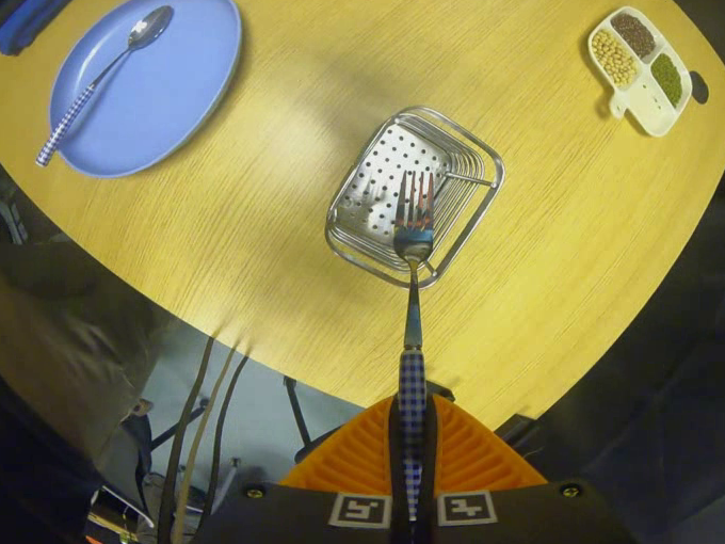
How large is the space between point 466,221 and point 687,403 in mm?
567

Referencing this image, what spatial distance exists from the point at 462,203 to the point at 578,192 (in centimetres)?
13.0

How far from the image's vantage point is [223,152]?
10.19 inches

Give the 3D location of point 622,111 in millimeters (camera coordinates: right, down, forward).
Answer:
(248, -185, 239)

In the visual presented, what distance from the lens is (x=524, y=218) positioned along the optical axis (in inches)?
11.78

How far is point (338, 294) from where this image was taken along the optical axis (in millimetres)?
315

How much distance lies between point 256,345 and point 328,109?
0.25 meters

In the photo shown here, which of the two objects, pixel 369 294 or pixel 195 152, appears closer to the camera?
pixel 195 152

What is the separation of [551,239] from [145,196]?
38.9 cm

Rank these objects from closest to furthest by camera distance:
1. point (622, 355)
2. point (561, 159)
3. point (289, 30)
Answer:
1. point (289, 30)
2. point (561, 159)
3. point (622, 355)

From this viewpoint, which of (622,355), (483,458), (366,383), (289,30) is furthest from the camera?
(622,355)

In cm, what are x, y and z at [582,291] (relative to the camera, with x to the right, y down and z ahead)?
(24.7, 2.7, 33.9)

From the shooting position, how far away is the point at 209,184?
0.879ft

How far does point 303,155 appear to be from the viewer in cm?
26.6

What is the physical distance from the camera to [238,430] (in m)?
1.13

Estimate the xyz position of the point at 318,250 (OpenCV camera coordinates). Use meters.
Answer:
(-0.038, -0.021, 0.297)

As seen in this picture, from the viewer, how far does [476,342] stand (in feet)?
1.15

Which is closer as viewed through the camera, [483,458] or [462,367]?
[483,458]

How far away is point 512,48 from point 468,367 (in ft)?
1.25

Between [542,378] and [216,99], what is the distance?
48.4 centimetres

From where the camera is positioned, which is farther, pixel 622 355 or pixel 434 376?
pixel 622 355

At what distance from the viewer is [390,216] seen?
284mm

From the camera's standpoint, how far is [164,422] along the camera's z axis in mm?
1123
